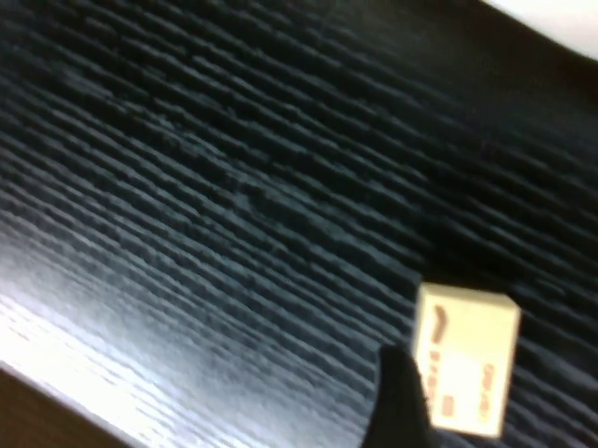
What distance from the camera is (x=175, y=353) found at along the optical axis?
174mm

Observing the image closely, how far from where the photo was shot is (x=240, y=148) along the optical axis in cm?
16.2

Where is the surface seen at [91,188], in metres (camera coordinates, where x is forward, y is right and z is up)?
(0.172, -0.062, 0.015)

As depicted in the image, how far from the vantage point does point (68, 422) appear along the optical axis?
0.18 metres

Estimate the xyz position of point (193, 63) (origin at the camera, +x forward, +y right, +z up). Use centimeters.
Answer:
(16.1, -2.9, 4.9)

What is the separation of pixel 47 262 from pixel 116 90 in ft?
0.19

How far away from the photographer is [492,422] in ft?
0.48

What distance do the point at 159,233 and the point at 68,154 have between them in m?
0.04

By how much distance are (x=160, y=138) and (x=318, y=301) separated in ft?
0.22

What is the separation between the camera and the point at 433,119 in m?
0.15

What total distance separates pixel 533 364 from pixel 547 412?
0.01 metres

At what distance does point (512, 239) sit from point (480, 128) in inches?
1.22

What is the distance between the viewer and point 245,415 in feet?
0.56

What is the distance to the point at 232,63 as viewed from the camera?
6.24 inches

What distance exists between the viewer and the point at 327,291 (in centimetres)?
16.3

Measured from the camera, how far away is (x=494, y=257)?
0.15 m

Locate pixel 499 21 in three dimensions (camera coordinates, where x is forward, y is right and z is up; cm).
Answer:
(14.4, 5.1, 5.4)
